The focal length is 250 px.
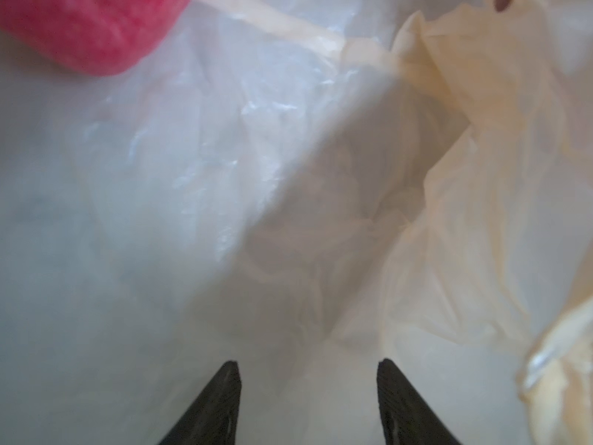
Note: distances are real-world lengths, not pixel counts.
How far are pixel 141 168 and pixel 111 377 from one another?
0.074m

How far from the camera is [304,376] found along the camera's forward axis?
118 mm

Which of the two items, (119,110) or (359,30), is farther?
(359,30)

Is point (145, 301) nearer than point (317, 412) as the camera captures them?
Yes

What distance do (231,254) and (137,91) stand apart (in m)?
0.063

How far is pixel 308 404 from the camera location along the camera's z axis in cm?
11.9

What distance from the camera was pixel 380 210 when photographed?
4.95 inches

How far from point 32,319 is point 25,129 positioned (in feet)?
0.193

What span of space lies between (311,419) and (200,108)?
140mm

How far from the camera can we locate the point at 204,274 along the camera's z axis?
103mm

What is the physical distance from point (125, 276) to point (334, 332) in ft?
0.304

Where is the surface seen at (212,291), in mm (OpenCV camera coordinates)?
(-34, 27, 104)

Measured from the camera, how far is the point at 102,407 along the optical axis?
0.096 m

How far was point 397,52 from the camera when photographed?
116 millimetres

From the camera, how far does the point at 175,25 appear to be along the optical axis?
0.298 ft

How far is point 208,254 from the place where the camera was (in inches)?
4.03

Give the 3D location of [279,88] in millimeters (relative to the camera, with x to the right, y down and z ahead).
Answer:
(-7, -50, 103)

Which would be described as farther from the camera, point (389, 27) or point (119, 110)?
point (389, 27)

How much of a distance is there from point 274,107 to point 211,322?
3.41 inches

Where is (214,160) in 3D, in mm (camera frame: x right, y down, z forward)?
(-31, -22, 99)

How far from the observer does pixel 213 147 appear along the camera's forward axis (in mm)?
98
